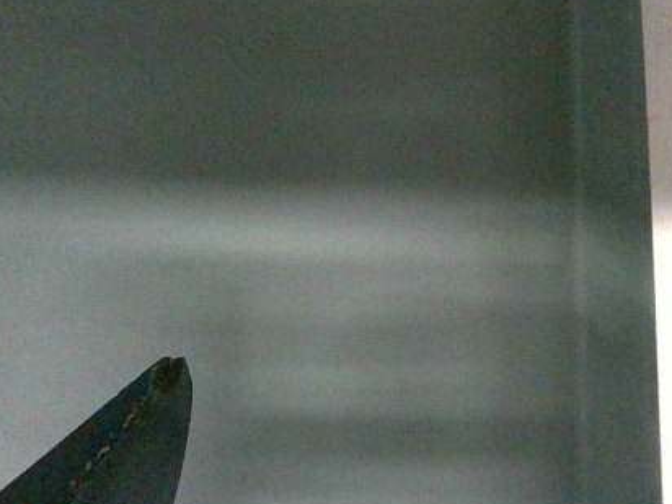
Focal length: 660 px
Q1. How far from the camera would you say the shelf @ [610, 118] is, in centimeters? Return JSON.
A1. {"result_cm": 13.1}

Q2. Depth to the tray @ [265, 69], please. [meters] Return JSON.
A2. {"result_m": 0.140}

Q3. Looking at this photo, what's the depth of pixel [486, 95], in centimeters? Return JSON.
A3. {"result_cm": 13.6}

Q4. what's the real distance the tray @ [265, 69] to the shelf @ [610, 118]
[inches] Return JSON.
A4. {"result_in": 2.9}

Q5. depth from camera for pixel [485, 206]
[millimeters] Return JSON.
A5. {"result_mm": 132}

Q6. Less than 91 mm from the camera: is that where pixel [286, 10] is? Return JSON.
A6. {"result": false}

